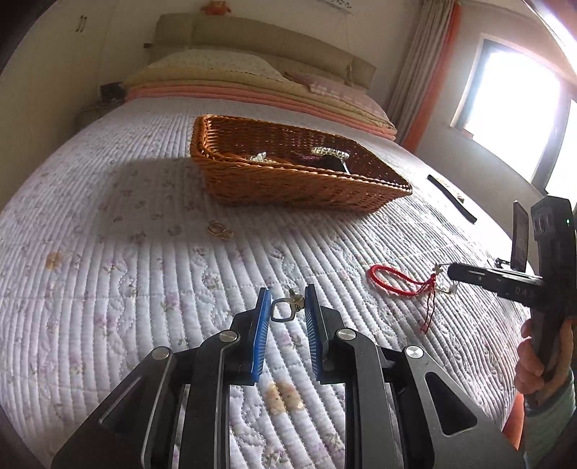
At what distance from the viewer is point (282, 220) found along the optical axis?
235 mm

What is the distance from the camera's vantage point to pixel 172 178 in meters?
0.243

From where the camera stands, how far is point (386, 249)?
253mm

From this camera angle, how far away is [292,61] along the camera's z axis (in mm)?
1310

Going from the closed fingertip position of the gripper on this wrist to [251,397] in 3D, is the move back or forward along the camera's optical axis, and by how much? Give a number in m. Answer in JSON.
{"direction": "back", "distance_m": 0.030}

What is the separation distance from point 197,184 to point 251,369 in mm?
231

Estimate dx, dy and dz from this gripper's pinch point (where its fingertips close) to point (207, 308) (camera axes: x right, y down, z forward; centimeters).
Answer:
(-5.4, 1.2, 0.7)

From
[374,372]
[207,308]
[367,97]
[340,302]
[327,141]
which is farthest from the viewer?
[367,97]

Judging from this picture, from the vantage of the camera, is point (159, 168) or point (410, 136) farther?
point (410, 136)

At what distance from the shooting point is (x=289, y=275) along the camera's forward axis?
0.596 feet

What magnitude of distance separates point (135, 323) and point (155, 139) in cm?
35.7

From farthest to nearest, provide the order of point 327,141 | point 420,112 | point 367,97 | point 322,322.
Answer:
point 420,112
point 367,97
point 327,141
point 322,322

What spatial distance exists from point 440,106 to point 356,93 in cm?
106.0

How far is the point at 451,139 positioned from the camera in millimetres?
1469

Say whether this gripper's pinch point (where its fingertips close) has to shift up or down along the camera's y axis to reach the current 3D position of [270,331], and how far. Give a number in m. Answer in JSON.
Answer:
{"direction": "down", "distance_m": 0.026}

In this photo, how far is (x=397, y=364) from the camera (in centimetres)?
6.6

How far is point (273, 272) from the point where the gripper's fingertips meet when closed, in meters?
0.051

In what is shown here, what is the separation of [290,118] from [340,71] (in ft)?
4.096

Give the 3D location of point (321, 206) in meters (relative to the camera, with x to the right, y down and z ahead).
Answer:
(0.041, -0.041, 0.270)

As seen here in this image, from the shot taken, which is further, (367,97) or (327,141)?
(367,97)

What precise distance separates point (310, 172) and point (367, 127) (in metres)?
1.400

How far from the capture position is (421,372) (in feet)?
0.178

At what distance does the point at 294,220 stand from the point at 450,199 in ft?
2.299

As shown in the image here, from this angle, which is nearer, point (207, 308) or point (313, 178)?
point (207, 308)

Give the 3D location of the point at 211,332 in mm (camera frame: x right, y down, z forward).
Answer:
(-48, 58, 125)

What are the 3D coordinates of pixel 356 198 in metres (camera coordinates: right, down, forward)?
(0.086, -0.051, 0.269)

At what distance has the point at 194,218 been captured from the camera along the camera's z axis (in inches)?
7.89
